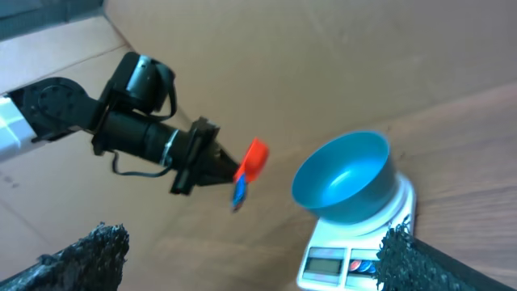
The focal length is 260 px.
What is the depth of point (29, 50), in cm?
77.8
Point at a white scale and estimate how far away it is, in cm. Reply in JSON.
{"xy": [343, 243], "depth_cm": 38.4}
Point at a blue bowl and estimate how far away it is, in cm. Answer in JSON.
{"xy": [345, 181], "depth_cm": 46.1}
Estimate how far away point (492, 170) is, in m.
0.349
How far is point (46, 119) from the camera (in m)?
0.281
